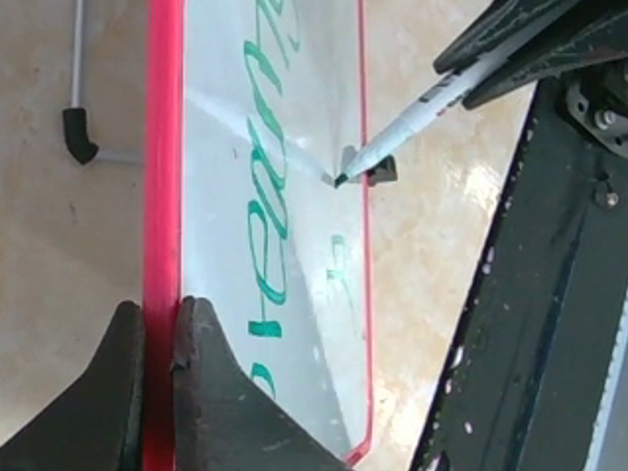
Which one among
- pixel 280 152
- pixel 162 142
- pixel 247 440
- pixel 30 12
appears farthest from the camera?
pixel 30 12

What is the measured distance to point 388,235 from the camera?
0.489m

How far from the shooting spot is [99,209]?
0.381 metres

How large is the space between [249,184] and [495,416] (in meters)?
0.360

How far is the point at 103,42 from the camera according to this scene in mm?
393

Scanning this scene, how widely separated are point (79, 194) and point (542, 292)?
307 mm

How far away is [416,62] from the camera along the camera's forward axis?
1.709 feet

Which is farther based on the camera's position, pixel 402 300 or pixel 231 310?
pixel 402 300

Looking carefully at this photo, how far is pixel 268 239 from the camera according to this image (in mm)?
211

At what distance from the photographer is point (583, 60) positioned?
28.7 cm

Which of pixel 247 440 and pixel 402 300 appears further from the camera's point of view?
pixel 402 300

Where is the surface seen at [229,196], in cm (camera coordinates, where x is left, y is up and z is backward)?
(1.8, 0.8, -17.5)

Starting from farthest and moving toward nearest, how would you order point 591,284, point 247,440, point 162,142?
point 591,284, point 162,142, point 247,440

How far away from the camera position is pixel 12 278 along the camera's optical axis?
351 mm

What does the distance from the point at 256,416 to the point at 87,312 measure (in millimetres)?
294

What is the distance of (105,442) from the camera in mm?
84

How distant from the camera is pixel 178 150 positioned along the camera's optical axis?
145 millimetres

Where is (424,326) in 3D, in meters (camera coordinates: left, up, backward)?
(-0.059, -0.050, -0.496)

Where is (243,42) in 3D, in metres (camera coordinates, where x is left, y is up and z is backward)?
(0.017, 0.044, -0.194)

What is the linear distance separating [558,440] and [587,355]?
0.199 feet

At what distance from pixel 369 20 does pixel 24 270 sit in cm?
25.6

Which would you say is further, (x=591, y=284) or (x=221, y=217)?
(x=591, y=284)

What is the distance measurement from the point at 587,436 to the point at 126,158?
339 millimetres
